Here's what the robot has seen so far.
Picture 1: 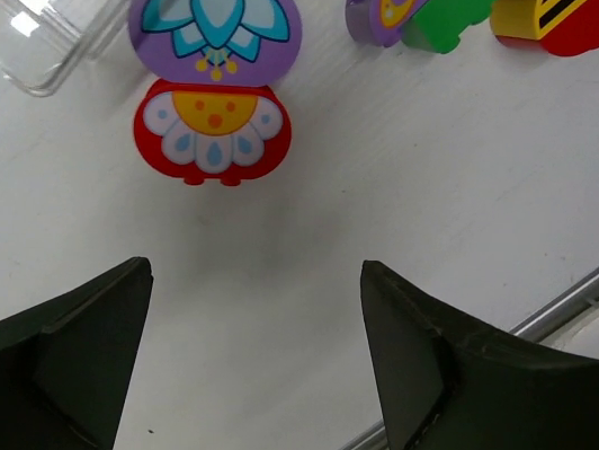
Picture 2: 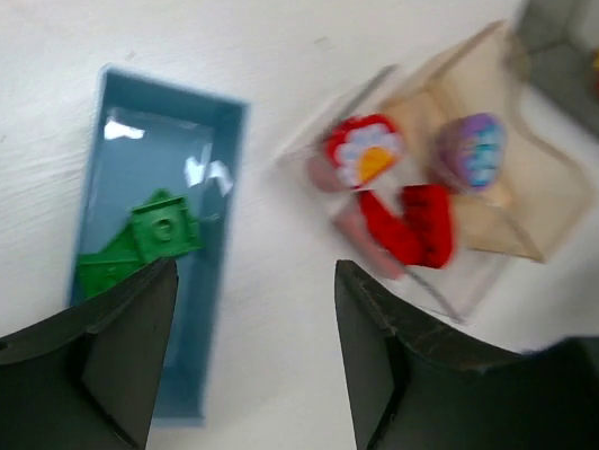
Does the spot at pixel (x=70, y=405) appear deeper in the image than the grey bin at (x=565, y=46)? no
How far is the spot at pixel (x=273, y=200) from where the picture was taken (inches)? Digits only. 12.3
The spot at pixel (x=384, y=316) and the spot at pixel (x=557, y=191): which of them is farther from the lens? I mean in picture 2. spot at pixel (x=557, y=191)
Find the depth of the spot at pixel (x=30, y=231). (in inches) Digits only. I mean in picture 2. 9.7
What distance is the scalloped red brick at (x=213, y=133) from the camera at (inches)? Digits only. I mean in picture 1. 6.9
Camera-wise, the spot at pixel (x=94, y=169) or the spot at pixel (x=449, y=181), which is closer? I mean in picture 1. spot at pixel (x=94, y=169)
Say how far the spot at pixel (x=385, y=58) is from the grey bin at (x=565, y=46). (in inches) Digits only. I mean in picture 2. 5.4
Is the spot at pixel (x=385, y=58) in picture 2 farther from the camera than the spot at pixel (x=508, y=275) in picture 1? yes
